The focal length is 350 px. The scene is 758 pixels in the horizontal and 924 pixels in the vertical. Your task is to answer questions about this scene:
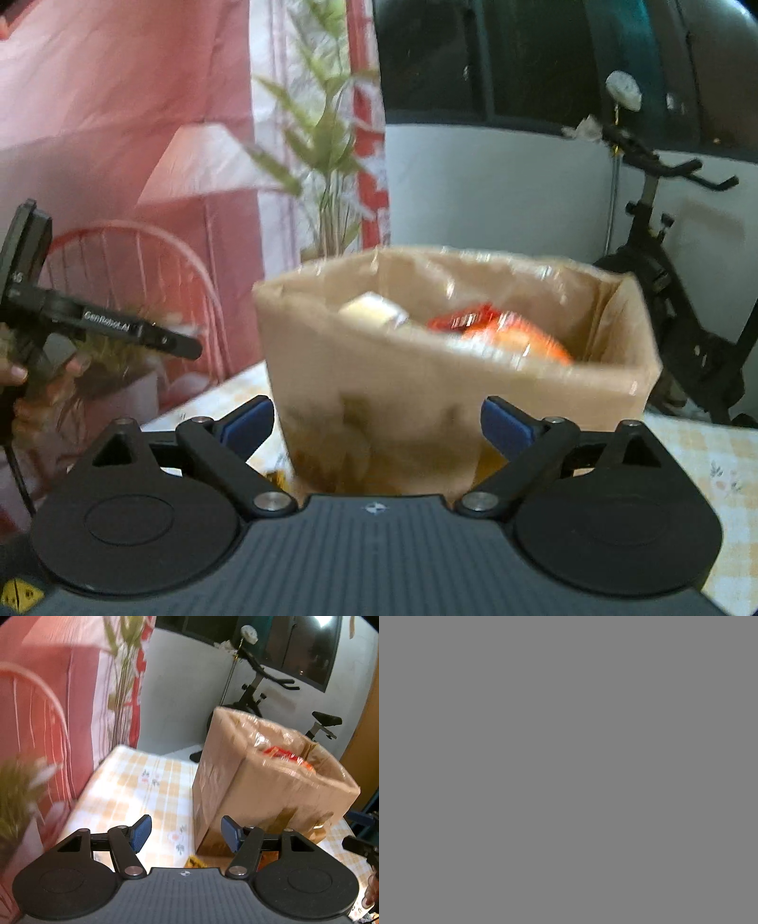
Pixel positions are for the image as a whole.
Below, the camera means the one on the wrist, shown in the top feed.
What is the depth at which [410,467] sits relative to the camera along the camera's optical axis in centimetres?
23.5

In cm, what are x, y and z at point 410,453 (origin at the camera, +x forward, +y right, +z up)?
(23.1, 2.4, -9.6)

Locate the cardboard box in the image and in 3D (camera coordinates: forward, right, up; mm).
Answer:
[427, 388], at (201, 30, -43)

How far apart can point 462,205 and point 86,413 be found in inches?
48.21

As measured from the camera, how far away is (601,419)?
0.144m

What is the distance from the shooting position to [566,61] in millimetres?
1175

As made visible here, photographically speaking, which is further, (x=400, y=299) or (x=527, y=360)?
(x=400, y=299)

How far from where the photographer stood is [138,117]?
0.368 meters

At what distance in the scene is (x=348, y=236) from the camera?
78.1 centimetres

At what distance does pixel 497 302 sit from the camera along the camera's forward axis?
0.356 m

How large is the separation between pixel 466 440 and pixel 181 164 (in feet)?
1.733

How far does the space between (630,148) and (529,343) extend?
113.2 centimetres

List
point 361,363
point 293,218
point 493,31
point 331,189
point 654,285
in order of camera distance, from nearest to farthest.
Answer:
point 361,363
point 293,218
point 331,189
point 654,285
point 493,31

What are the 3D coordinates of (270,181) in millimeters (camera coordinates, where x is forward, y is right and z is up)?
(589, -191, 242)

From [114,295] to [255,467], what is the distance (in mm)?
314

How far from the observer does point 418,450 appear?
22.6 centimetres

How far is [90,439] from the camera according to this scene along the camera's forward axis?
15.21 inches

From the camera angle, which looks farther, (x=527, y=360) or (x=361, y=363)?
(x=361, y=363)
